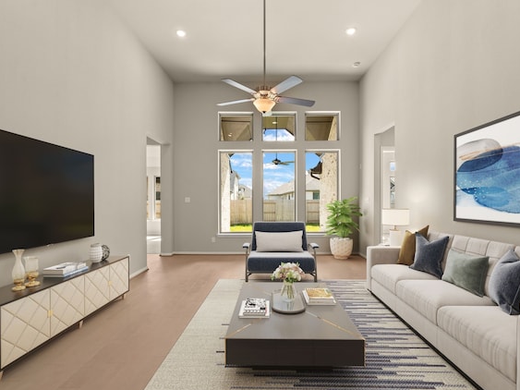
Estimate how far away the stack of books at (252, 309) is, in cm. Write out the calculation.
Opposite edges: (239, 309), (270, 310)
Physical size ≈ 26.0 cm
Size in pixels = √((270 − 239)² + (310 − 309)²) = 31 px
Focal length ≈ 310 px
Depth = focal length × physical size ÷ size in pixels = 310 × 26.0 ÷ 31 = 260.0 cm
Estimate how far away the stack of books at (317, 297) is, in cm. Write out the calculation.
Opposite edges: (303, 296), (334, 296)
Physical size ≈ 28.0 cm
Size in pixels = 334 − 303 = 31 px
Depth = focal length × physical size ÷ size in pixels = 310 × 28.0 ÷ 31 = 280.0 cm
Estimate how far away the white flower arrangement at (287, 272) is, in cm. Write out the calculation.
Opposite edges: (273, 270), (303, 273)
Physical size ≈ 26.4 cm
Size in pixels = √((303 − 273)² + (273 − 270)²) = 30 px
Depth = focal length × physical size ÷ size in pixels = 310 × 26.4 ÷ 30 = 272.8 cm
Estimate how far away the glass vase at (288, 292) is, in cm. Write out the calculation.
Opposite edges: (288, 281), (288, 301)
Physical size ≈ 17.6 cm
Size in pixels = 301 − 281 = 20 px
Depth = focal length × physical size ÷ size in pixels = 310 × 17.6 ÷ 20 = 272.8 cm
